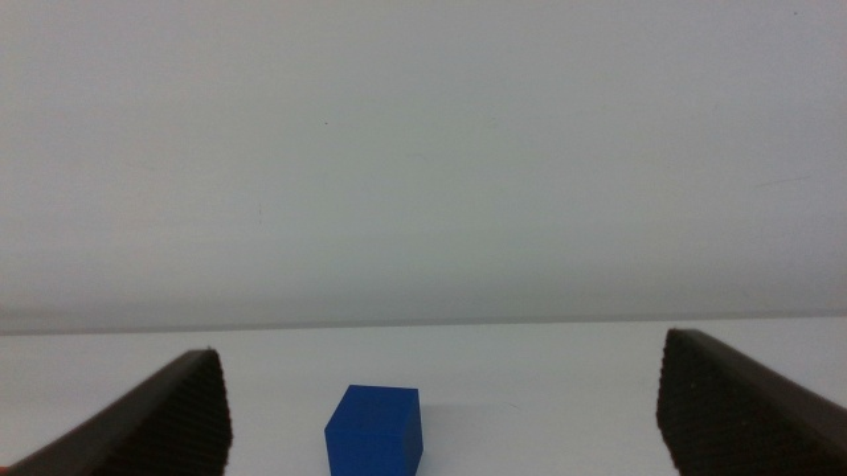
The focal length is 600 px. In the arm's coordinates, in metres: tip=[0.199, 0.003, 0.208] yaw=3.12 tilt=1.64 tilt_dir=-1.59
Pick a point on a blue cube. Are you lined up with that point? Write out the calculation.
Blue cube: at (375, 427)
Spot straight below the gripper: below the image
Gap right in the image: about -0.043 m
Gap up in the image: about 0.224 m
Image right, in the arm's axes = (cos(yaw), sin(yaw)) = (cos(3.12), sin(3.12)) = (-1.000, 0.022)
Image up, in the arm's axes = (-sin(yaw), cos(yaw)) = (-0.022, -1.000)
Move = gap right * image right + gap up * image up = -0.043 * (-1.000, 0.022) + 0.224 * (-0.022, -1.000) = (0.038, -0.225) m
New position = tip + move = (0.199, 0.003) + (0.038, -0.225) = (0.237, -0.222) m
Length of the move = sqrt(0.038^2 + (-0.225)^2) = 0.228 m
Lined up (within 0.02 m)? 0.228 >= 0.02, so no
